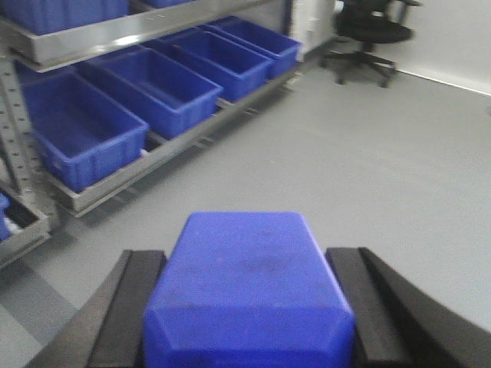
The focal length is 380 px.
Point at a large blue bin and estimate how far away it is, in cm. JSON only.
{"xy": [248, 295], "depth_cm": 8.5}
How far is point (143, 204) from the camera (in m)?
1.621
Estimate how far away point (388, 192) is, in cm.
179.7
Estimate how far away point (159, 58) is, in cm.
188.6
